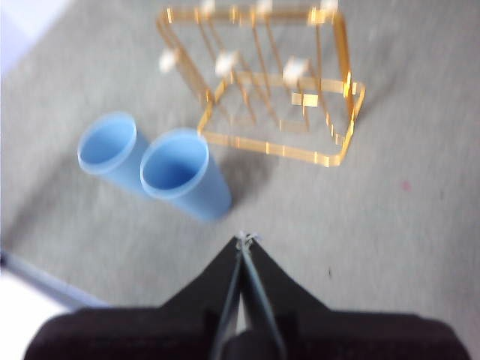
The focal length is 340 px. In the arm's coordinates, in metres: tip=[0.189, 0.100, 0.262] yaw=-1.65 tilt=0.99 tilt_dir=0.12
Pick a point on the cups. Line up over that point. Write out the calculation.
Cups: at (112, 151)
Where the gripper would land: (317, 340)
Gap right in the picture ≈ -0.248 m
Gap up in the picture ≈ 0.239 m
Picture right, in the arm's axes = (cos(yaw), sin(yaw)) = (cos(-1.65), sin(-1.65)) = (-0.079, -0.997)
Picture up, in the arm's axes = (-sin(yaw), cos(yaw)) = (0.997, -0.079)
Move = gap right × picture right + gap up × picture up = -0.248 × (-0.079, -0.997) + 0.239 × (0.997, -0.079) = (0.258, 0.228) m
Target = tip + move = (0.189, 0.100) + (0.258, 0.228) = (0.447, 0.328) m
Distance to move = √(0.258² + 0.228²) = 0.344 m
Lined up before moving (within 0.02 m)? 0.344 ≥ 0.02, so no
